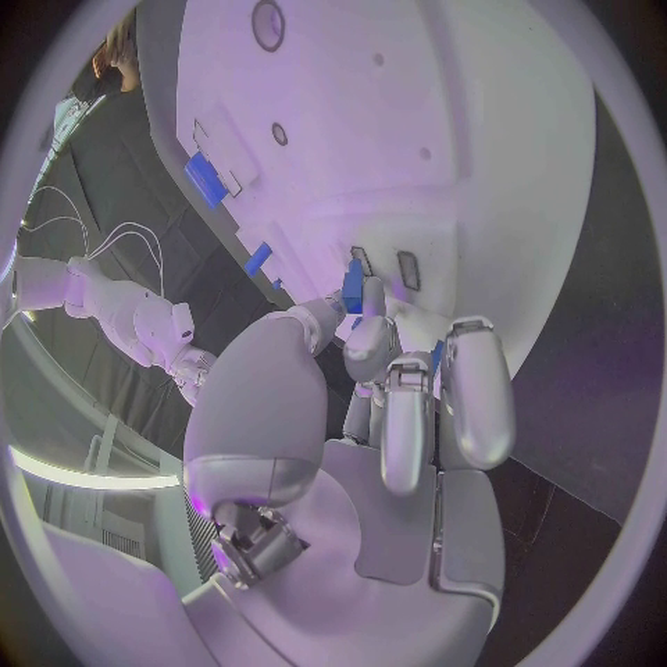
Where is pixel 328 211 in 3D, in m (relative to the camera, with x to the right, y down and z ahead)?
(-0.006, -0.070, 0.122)

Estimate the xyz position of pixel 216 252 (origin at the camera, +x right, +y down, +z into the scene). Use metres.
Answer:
(-0.679, -0.376, 0.893)

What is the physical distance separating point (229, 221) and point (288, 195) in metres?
0.261

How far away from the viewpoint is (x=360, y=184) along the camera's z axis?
80 mm

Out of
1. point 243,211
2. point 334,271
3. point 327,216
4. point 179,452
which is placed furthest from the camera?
point 179,452

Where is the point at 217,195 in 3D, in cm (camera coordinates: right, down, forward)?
(-14.6, -13.7, 17.8)

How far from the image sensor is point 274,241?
0.636 ft

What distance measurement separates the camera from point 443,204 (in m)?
0.066

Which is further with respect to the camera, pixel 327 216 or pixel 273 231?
pixel 273 231

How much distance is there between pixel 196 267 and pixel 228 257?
0.642 feet

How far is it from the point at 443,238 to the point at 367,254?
0.179ft

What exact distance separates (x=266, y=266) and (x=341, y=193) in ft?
0.743

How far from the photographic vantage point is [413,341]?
6.76 inches

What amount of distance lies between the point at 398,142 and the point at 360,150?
0.062ft

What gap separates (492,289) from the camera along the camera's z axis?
0.075 m

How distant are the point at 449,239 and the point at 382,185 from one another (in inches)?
1.39

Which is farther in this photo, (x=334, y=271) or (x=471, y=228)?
(x=334, y=271)

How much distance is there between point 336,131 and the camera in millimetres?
65

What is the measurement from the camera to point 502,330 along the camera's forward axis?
85mm

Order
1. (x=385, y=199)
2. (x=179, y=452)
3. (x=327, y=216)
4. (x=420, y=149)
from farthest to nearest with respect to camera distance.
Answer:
(x=179, y=452)
(x=327, y=216)
(x=385, y=199)
(x=420, y=149)

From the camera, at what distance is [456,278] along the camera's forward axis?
87mm

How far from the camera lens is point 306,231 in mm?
159
